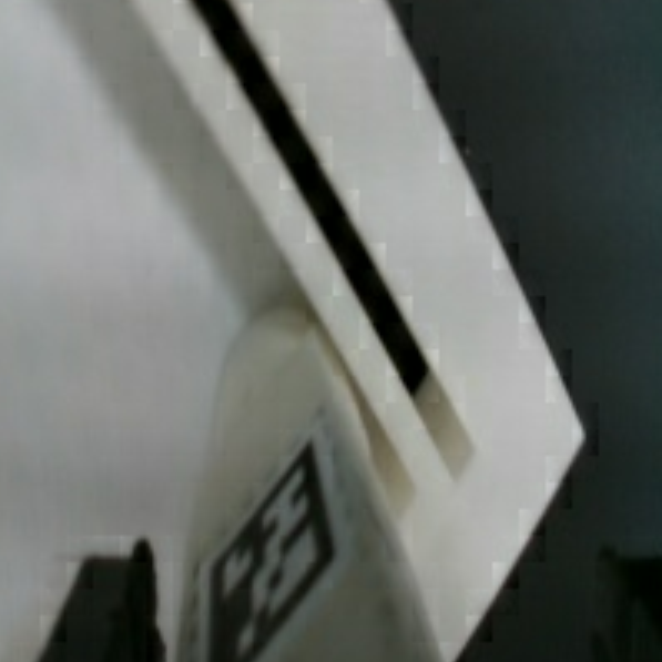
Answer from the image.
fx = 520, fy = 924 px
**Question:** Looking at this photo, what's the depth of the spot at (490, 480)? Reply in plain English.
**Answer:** Looks like 119 millimeters.

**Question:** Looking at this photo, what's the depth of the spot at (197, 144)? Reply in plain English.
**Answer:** Looks like 121 millimeters.

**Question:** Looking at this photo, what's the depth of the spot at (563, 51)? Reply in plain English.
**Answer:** Looks like 135 millimeters.

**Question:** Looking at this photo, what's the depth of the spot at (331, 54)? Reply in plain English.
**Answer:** Looks like 97 millimeters.

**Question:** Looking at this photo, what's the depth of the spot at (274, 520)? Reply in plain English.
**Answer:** Looks like 79 millimeters.

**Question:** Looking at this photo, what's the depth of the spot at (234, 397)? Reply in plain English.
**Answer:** Looks like 116 millimeters.

